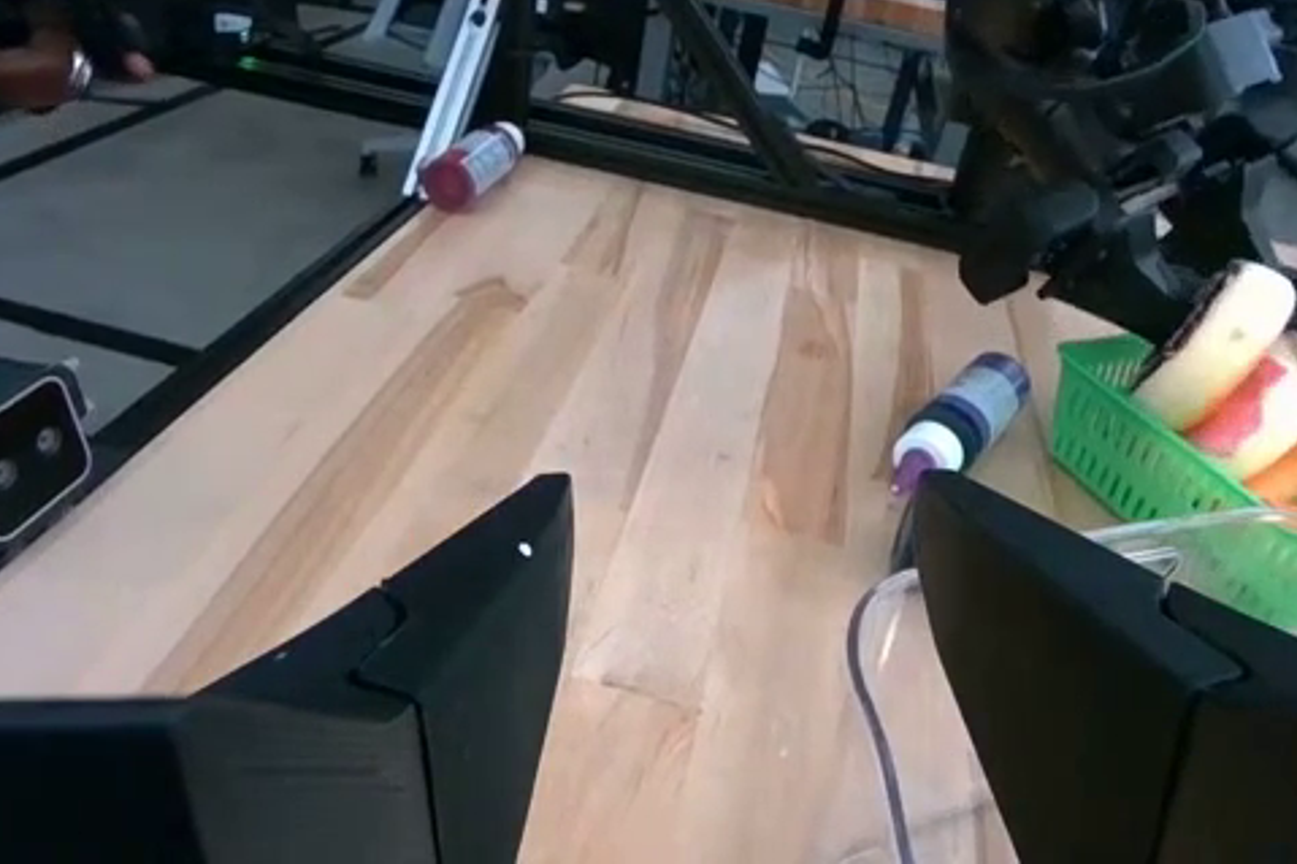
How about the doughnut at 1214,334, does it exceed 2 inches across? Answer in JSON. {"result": false}
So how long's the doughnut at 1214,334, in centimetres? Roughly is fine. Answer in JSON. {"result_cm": 8}
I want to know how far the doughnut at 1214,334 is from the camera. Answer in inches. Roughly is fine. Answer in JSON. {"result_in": 14}
